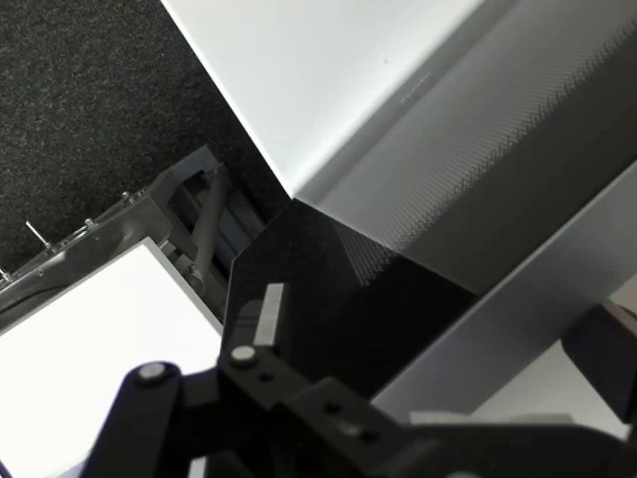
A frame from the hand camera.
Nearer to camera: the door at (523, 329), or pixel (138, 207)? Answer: the door at (523, 329)
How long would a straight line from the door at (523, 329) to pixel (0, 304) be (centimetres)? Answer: around 108.3 centimetres
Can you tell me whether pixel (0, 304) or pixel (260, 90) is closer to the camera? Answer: pixel (260, 90)
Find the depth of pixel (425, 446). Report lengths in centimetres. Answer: around 7.9 centimetres
